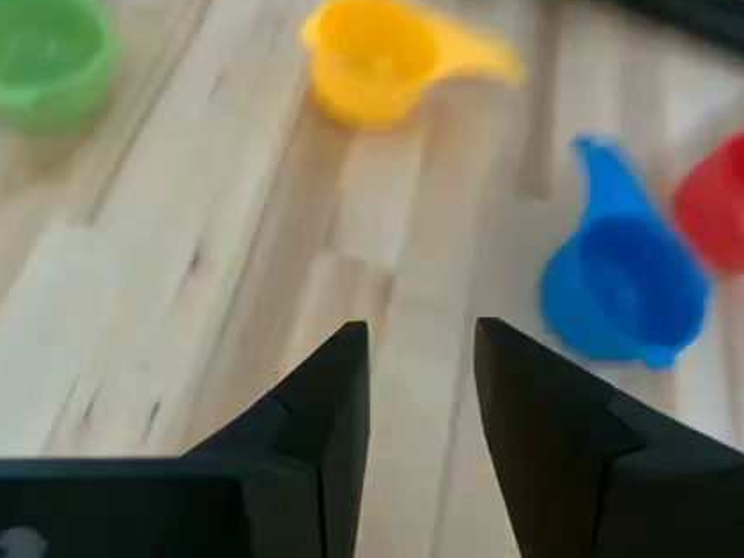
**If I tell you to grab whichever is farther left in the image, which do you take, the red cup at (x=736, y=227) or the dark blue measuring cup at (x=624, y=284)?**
The dark blue measuring cup

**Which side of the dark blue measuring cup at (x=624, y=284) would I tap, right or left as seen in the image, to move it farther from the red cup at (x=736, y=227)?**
Right

